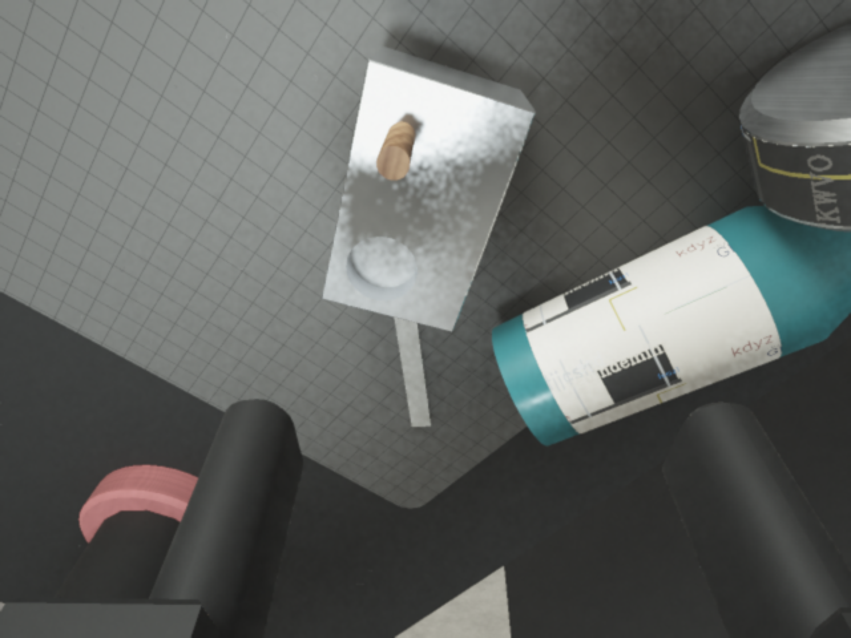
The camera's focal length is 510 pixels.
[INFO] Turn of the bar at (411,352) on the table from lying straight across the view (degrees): 84
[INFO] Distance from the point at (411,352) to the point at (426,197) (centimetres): 10.0
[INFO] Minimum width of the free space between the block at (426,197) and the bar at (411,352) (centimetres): 0.7
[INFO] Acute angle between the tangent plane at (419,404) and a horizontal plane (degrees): 1
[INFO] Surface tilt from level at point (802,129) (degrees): 74
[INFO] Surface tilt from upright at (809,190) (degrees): 23
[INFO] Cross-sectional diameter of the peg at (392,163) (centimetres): 0.9
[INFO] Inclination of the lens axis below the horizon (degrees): 57
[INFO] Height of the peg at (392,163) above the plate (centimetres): 2.9
